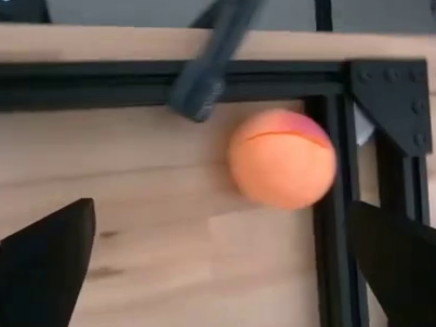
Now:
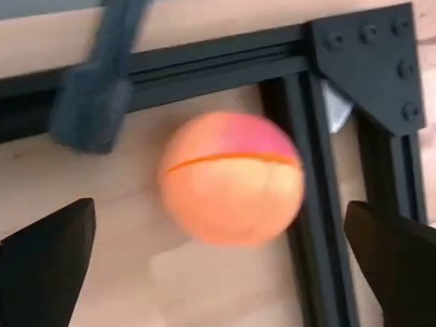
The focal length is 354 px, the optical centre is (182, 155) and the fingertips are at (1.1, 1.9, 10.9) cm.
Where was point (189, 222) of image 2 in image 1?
[251, 180]
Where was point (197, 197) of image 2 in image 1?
[260, 160]
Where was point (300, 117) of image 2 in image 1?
[334, 127]
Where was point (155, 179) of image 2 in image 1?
[223, 154]
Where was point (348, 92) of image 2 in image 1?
[373, 115]
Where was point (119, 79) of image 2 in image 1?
[221, 74]
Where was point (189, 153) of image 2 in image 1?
[257, 130]
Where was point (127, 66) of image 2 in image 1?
[225, 68]
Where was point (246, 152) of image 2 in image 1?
[299, 132]
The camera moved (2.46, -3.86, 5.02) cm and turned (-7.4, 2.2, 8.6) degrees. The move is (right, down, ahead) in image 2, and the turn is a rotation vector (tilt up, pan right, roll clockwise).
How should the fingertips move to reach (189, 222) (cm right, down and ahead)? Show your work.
Same point in image 1: (251, 180)
Lens distortion: small
With the camera's turn undone = (251, 180) rotated by (7.4, -2.2, -8.6) degrees = (237, 125)
Parallax in y = 125 − 222 = -97 px
Pixels from centre = 125 − 155 = -30 px
Depth = (focal length × move down − pixels from centre × move ahead) ÷ parallax = (354 × (-3.86) − (-30) × 5.02) ÷ (-97) = (-1366.44 − (-150.6)) ÷ (-97) = -1215.84 ÷ (-97) = 12.5 cm
Right of the camera = (x − centre x) × depth ÷ focal length = (189 − 182) × 12.5 ÷ 354 = 0.2 cm
Down from the camera = (y − centre y) × depth ÷ focal length = (222 − 155) × 12.5 ÷ 354 = 2.4 cm
From the fingertips = (right, down, depth) − fingertips = (0.2, 2.4, 12.5) − (1.1, 1.9, 10.9) = (-0.9, 0.5, 1.6) cm
Between the fingers? maybe
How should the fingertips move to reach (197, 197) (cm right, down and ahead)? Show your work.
Same point in image 1: (260, 160)
Lens distortion: small
With the camera's turn undone = (260, 160) rotated by (7.4, -2.2, -8.6) degrees = (243, 104)
Parallax in y = 104 − 197 = -93 px
Pixels from centre = 104 − 155 = -51 px
Depth = (focal length × move down − pixels from centre × move ahead) ÷ parallax = (354 × (-3.86) − (-51) × 5.02) ÷ (-93) = (-1366.44 − (-256.02)) ÷ (-93) = -1110.42 ÷ (-93) = 11.9 cm
Right of the camera = (x − centre x) × depth ÷ focal length = (197 − 182) × 11.9 ÷ 354 = 0.5 cm
Down from the camera = (y − centre y) × depth ÷ focal length = (197 − 155) × 11.9 ÷ 354 = 1.4 cm
From the fingertips = (right, down, depth) − fingertips = (0.5, 1.4, 11.9) − (1.1, 1.9, 10.9) = (-0.6, -0.5, 1.0) cm
Between the fingers? maybe
